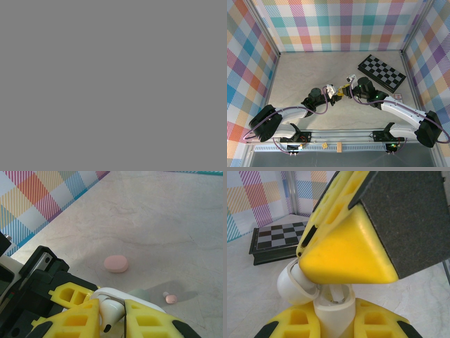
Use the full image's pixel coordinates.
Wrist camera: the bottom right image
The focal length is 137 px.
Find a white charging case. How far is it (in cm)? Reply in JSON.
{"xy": [331, 319], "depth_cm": 5.9}
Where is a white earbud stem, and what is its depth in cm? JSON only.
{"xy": [337, 293], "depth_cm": 6.4}
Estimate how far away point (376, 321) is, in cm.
6.8
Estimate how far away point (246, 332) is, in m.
0.241
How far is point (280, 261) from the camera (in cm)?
41.0
